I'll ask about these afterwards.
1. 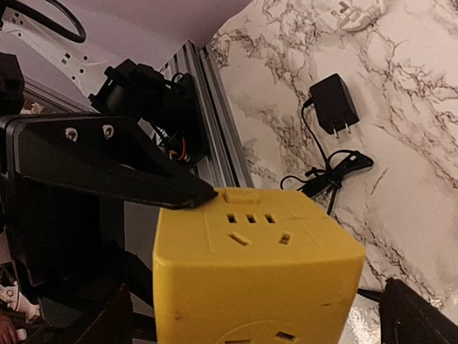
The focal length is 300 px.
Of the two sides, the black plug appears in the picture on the right.
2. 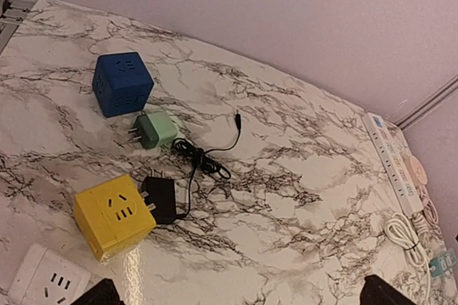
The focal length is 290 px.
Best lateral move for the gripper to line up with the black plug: left.
